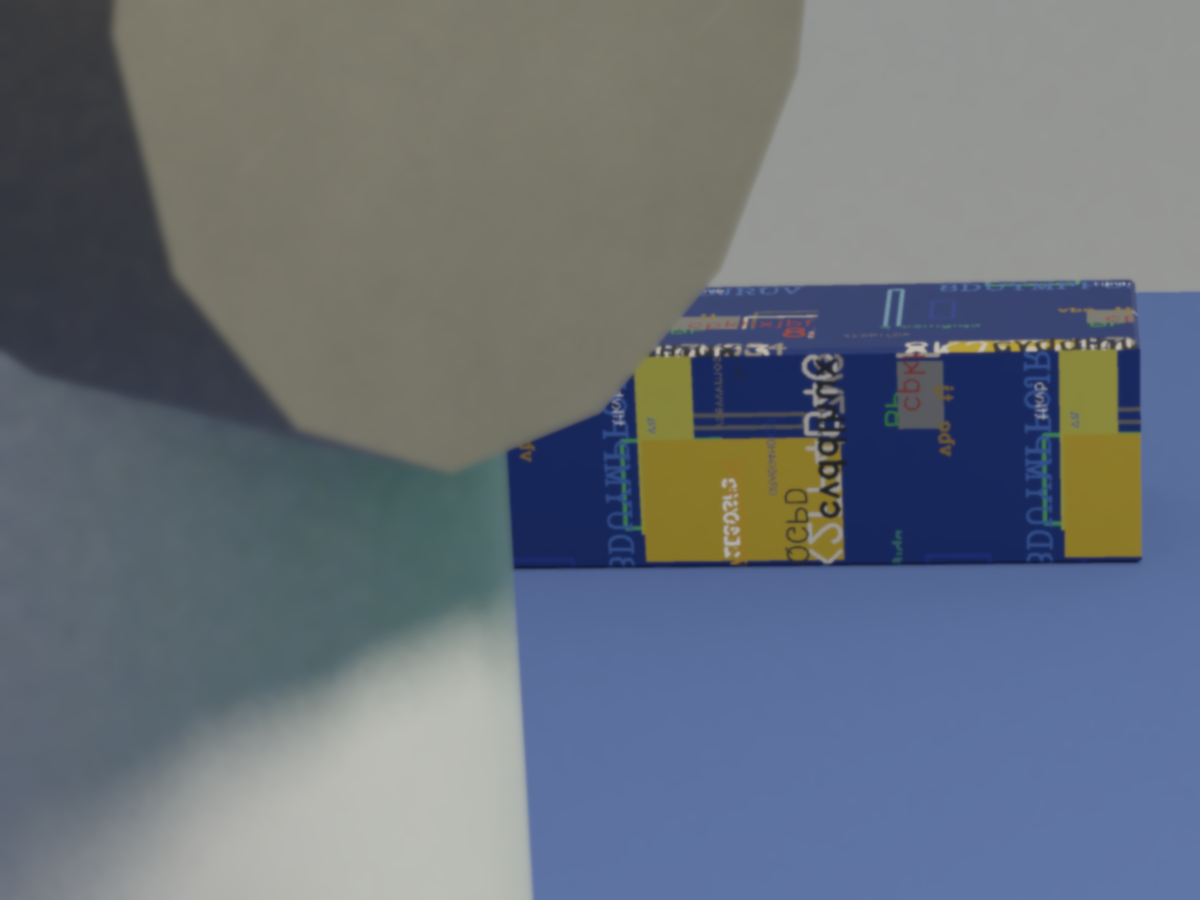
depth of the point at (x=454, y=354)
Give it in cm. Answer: Around 33.5 cm.
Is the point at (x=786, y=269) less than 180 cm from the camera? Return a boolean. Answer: False
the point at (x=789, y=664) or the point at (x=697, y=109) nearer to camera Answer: The point at (x=697, y=109).
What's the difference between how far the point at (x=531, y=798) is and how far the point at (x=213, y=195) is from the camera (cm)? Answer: Around 26.4 cm.
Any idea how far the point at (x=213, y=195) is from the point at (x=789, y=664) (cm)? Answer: Around 31.9 cm.
